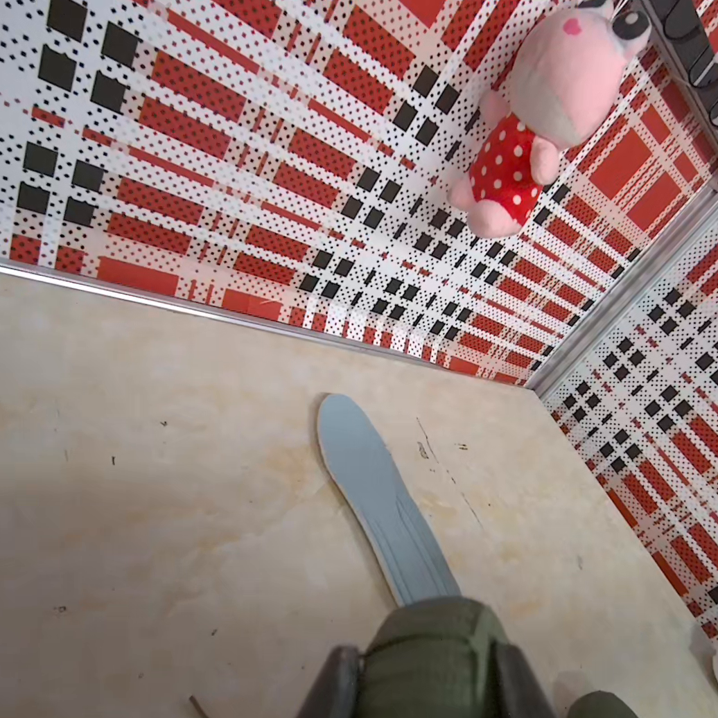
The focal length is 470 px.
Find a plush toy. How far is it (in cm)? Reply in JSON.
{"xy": [578, 49], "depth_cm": 37.5}
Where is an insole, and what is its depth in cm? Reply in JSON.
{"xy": [356, 456], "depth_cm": 44.9}
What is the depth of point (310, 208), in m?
0.49
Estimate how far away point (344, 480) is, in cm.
41.8
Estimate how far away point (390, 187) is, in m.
0.51
